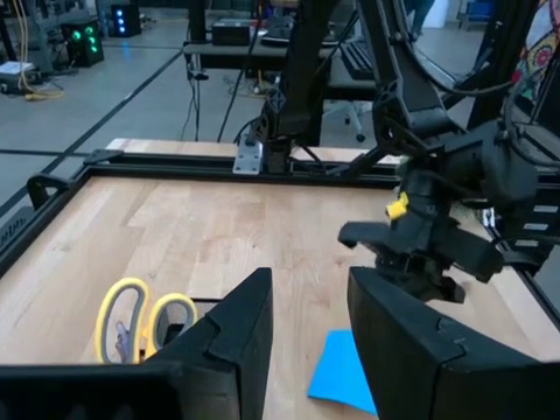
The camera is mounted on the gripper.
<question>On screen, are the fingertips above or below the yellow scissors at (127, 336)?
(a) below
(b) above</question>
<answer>(b) above</answer>
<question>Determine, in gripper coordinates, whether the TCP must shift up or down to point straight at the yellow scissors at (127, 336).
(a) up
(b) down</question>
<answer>(b) down</answer>
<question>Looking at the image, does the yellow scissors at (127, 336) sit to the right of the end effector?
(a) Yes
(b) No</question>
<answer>(b) No</answer>
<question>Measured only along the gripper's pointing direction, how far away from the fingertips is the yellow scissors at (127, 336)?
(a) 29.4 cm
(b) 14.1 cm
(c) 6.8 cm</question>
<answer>(b) 14.1 cm</answer>
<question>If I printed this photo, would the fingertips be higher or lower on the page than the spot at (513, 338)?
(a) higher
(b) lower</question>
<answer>(a) higher</answer>
